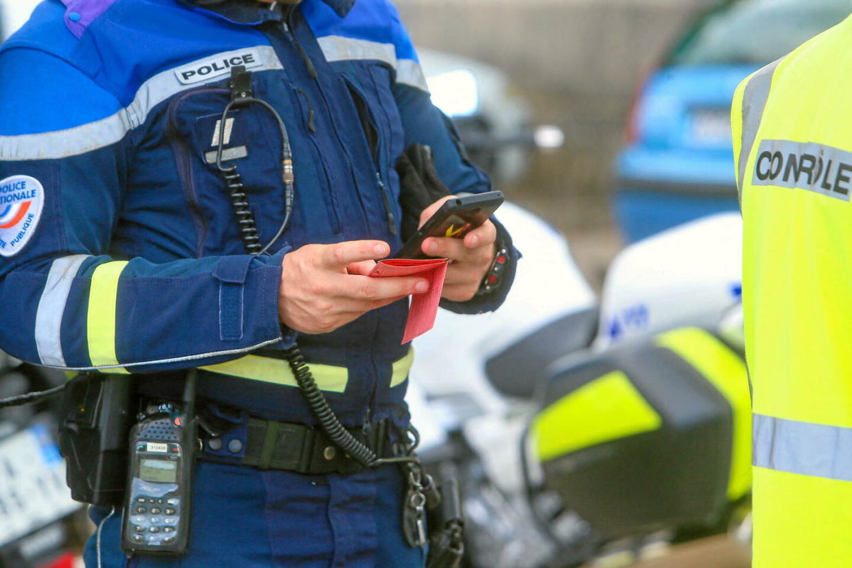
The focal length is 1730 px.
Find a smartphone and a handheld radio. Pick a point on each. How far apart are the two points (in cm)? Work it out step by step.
Smartphone: at (453, 221), depth ~ 193.4 cm
Handheld radio: at (162, 477), depth ~ 194.4 cm
Difference across the image ~ 43.5 cm
Depth difference = 194.4 - 193.4 = 1.0 cm
Straight-line distance = sqrt(difference across the image**2 + depth difference**2) = sqrt(43.5**2 + 1.0**2) = 43.5 cm
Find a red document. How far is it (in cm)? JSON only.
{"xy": [418, 300], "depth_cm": 194.2}
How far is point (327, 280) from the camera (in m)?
1.840
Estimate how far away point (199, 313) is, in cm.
188.0
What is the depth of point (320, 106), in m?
2.027
